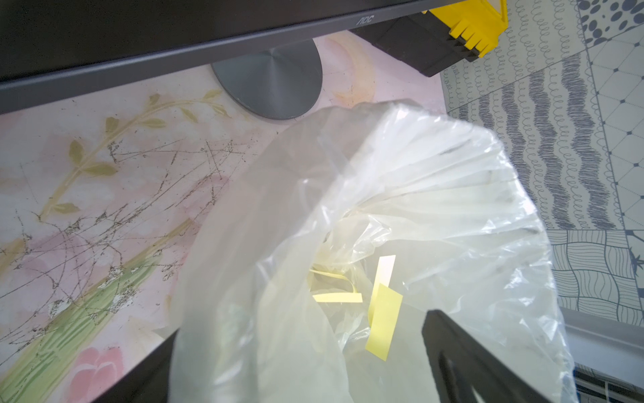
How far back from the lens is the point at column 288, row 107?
~37.7 cm
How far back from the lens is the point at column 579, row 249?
~50.8 cm
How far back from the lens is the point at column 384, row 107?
~9.7 cm
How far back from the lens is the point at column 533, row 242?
~16.0 cm
